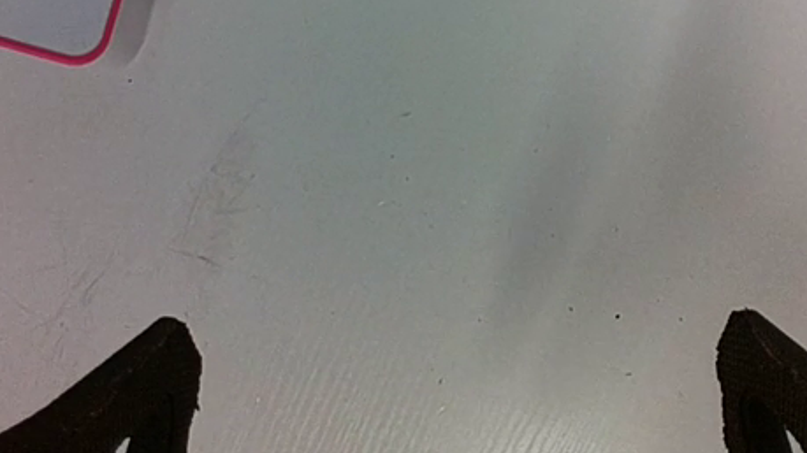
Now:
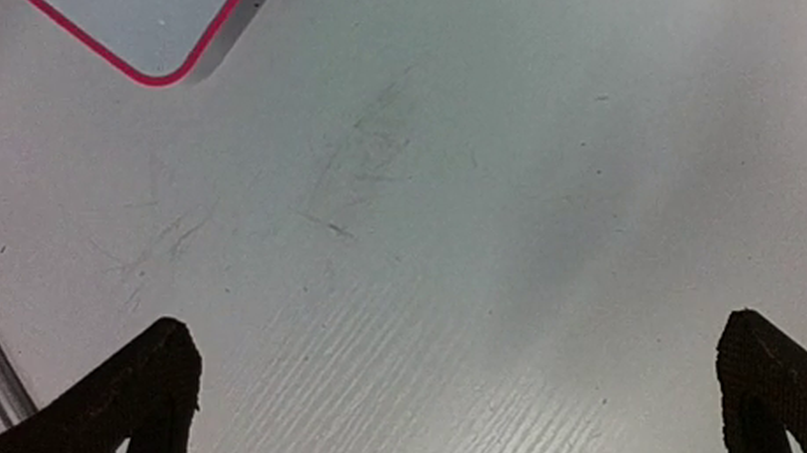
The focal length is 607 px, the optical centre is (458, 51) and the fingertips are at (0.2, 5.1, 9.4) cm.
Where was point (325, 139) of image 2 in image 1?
[188, 184]
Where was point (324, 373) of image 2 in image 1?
[232, 390]
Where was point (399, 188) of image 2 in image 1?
[251, 217]
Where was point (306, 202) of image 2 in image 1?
[180, 240]
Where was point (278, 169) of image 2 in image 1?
[155, 216]
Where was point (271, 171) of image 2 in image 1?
[150, 218]
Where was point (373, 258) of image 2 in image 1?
[237, 280]
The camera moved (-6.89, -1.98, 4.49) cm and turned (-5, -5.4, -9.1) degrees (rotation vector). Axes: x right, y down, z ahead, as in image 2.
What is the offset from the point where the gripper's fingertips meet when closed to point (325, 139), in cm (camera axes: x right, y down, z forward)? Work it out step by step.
Same point in image 1: (188, 184)
Lens distortion: too large to triangulate
Depth by eye ≈ 31.4 cm
Right of the camera ≈ -7.0 cm
Down from the camera ≈ 4.7 cm
Offset = (right, down, depth) - fingertips = (-7.0, 4.7, 31.4) - (0.2, 5.1, 9.4) = (-7.2, -0.4, 22.0) cm
Is that point where the fingertips would close? no
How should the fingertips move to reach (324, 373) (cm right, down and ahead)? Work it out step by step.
Same point in image 1: (232, 390)
Lens distortion: too large to triangulate
Depth by eye ≈ 26.5 cm
Right of the camera ≈ -6.6 cm
Down from the camera ≈ 15.9 cm
Offset = (right, down, depth) - fingertips = (-6.6, 15.9, 26.5) - (0.2, 5.1, 9.4) = (-6.8, 10.8, 17.1) cm
Is that point where the fingertips would close? no
